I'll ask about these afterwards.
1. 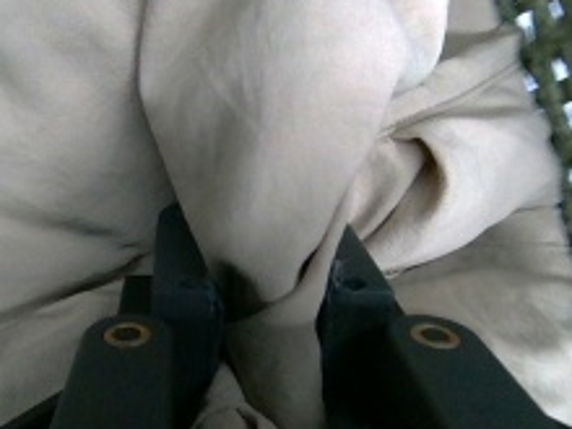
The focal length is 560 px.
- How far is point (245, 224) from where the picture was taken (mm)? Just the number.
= 86
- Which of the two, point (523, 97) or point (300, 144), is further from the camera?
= point (523, 97)
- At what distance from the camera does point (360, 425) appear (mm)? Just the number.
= 83
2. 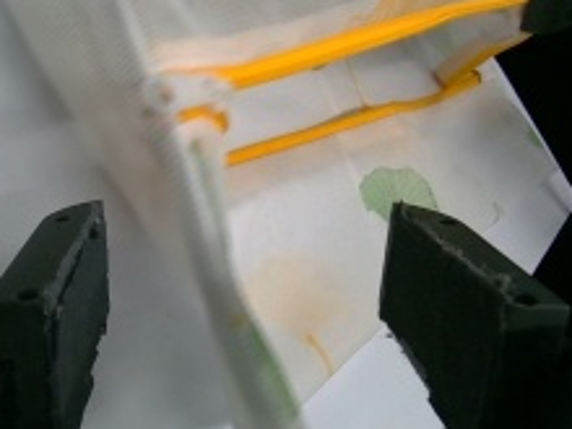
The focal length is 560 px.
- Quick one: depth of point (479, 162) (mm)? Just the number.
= 357
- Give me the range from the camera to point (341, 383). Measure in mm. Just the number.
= 201
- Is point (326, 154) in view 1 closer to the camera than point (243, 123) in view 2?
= yes
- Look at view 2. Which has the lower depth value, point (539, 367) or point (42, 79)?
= point (539, 367)
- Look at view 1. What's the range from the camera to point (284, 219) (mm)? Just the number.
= 86
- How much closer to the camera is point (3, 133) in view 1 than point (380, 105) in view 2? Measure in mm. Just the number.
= 185
